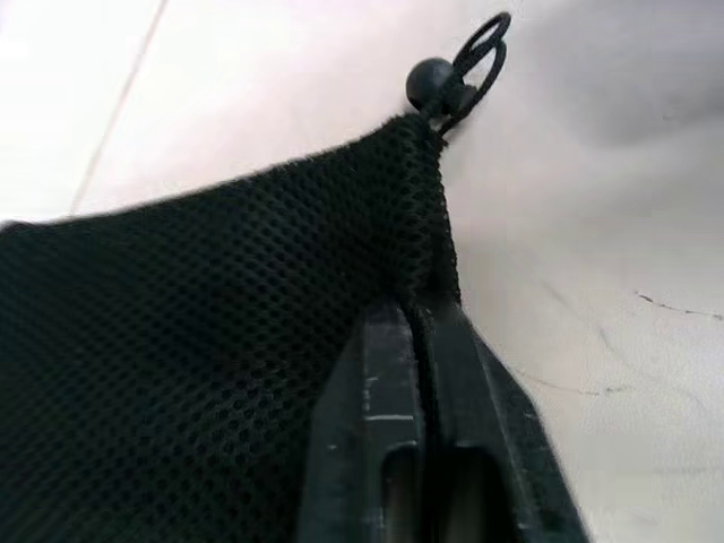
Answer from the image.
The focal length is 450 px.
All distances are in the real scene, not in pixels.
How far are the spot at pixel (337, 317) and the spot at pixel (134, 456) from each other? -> 5.6 cm.
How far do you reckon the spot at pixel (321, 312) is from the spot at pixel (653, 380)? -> 6.9 cm.
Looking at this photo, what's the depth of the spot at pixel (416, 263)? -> 8.5 cm.
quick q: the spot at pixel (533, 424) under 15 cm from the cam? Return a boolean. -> True
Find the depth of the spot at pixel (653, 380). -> 8.9 cm.
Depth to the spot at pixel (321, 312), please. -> 9.5 cm.
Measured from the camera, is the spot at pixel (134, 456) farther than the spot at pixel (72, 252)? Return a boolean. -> False
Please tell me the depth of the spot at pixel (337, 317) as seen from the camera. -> 9.3 cm.
